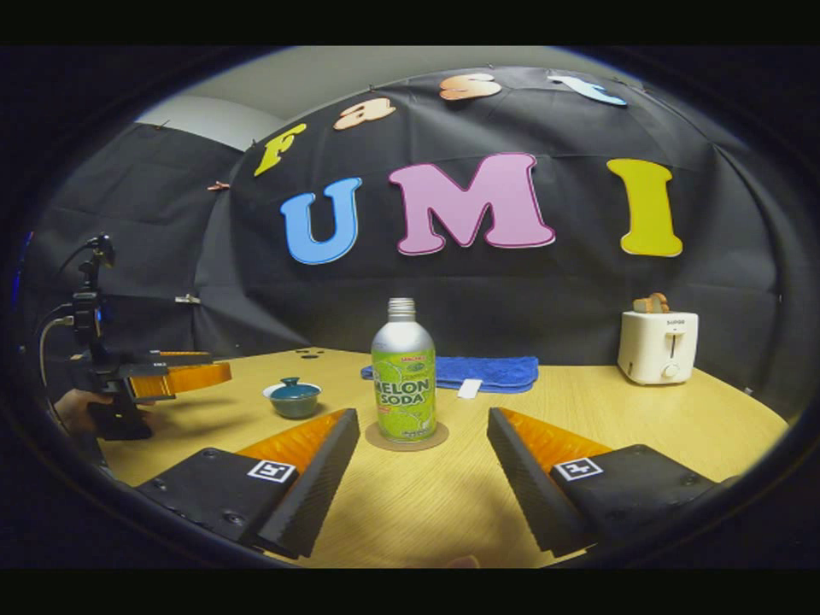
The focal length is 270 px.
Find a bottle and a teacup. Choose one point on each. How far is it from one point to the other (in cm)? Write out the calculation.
Bottle: pixel (403, 376), depth ≈ 25.4 cm
Teacup: pixel (294, 398), depth ≈ 32.4 cm
Offset across the image ≈ 16.6 cm
Depth offset = 32.4 − 25.4 = 7.0 cm
Distance = √(offset across the image² + depth offset²) = √(16.6² + 7.0²) = 18.0 cm
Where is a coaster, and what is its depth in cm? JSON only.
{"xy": [409, 446], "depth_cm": 27.0}
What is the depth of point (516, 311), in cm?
58.2
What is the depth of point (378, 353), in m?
0.257
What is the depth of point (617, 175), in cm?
42.4
